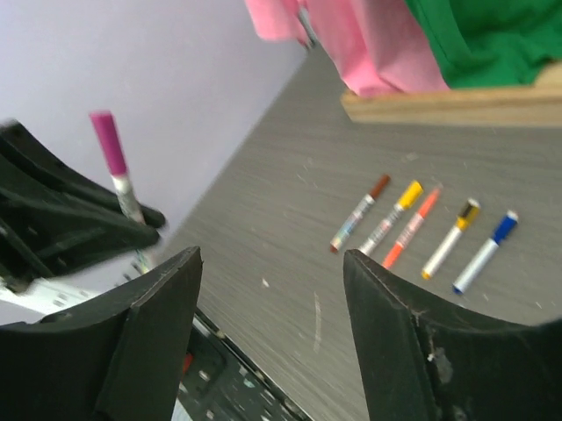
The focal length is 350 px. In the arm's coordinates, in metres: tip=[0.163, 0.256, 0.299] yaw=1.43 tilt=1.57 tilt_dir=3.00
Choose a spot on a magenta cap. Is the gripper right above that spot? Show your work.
Magenta cap: at (102, 118)
Spot straight below the gripper: (438, 392)
Gap right in the picture ~ -0.079 m
Gap up in the picture ~ 0.089 m
Picture right, in the arm's axes = (cos(yaw), sin(yaw)) = (cos(1.43), sin(1.43)) = (0.140, 0.990)
Picture up, in the arm's axes = (-sin(yaw), cos(yaw)) = (-0.990, 0.140)
Move = gap right * picture right + gap up * picture up = -0.079 * (0.140, 0.990) + 0.089 * (-0.990, 0.140) = (-0.099, -0.066) m
New position = tip + move = (0.163, 0.256) + (-0.099, -0.066) = (0.064, 0.190) m
Distance to move = sqrt((-0.099)**2 + (-0.066)**2) = 0.119 m
Lined up (within 0.02 m)? 0.119 >= 0.02, so no
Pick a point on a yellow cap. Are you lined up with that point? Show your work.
Yellow cap: at (414, 190)
Spot straight below the gripper: (438, 392)
Gap right in the picture ~ 0.040 m, ignoring height (the point only appears left of the landing spot because of the viewpoint)
Gap up in the picture ~ 0.244 m
Picture right, in the arm's axes = (cos(yaw), sin(yaw)) = (cos(1.43), sin(1.43)) = (0.140, 0.990)
Picture up, in the arm's axes = (-sin(yaw), cos(yaw)) = (-0.990, 0.140)
Move = gap right * picture right + gap up * picture up = 0.040 * (0.140, 0.990) + 0.244 * (-0.990, 0.140) = (-0.236, 0.074) m
New position = tip + move = (0.163, 0.256) + (-0.236, 0.074) = (-0.073, 0.330) m
Distance to move = sqrt((-0.236)**2 + 0.074**2) = 0.247 m
Lined up (within 0.02 m)? 0.247 >= 0.02, so no
